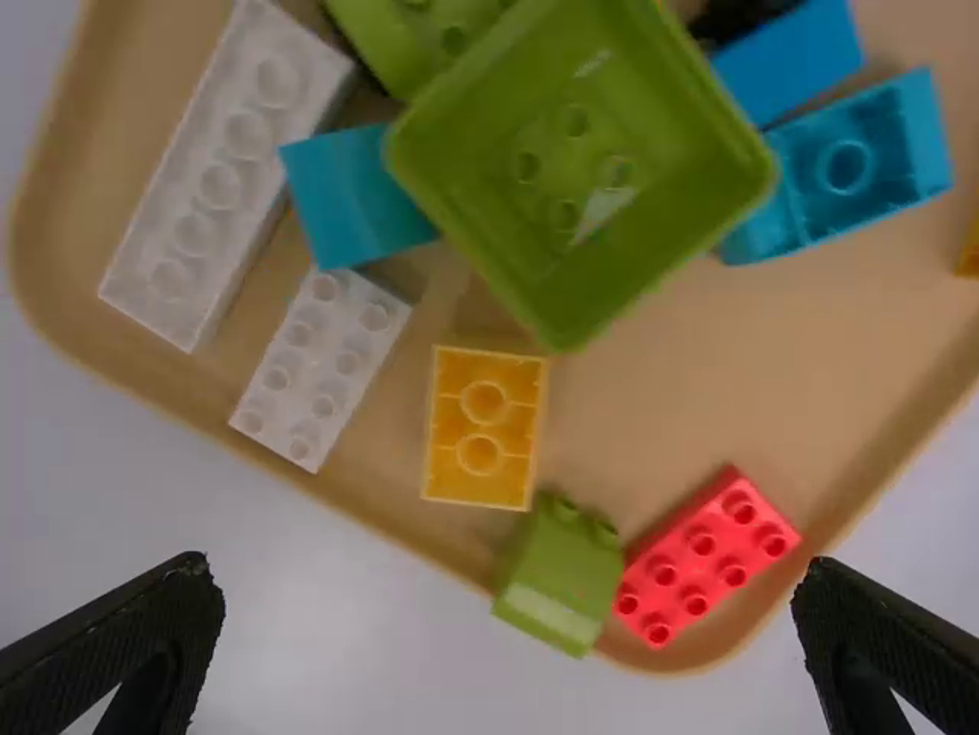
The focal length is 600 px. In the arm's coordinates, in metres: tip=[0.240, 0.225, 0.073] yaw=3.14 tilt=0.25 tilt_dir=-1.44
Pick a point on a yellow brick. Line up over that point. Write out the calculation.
Yellow brick: at (482, 426)
Going straight down, the gripper lands at: (514, 433)
Gap right in the image ≈ -0.010 m
Gap up in the image ≈ 0.002 m
Image right, in the arm's axes = (cos(yaw), sin(yaw)) = (cos(3.14), sin(3.14)) = (-1.000, 0.002)
Image up, in the arm's axes = (-sin(yaw), cos(yaw)) = (-0.002, -1.000)
Move = gap right × image right + gap up × image up = -0.010 × (-1.000, 0.002) + 0.002 × (-0.002, -1.000) = (0.010, -0.002) m
Target = tip + move = (0.240, 0.225) + (0.010, -0.002) = (0.250, 0.223) m
Distance to move = √(0.010² + (-0.002)²) = 0.010 m
Already lined up (within 0.02 m)? 0.010 < 0.02, so yes
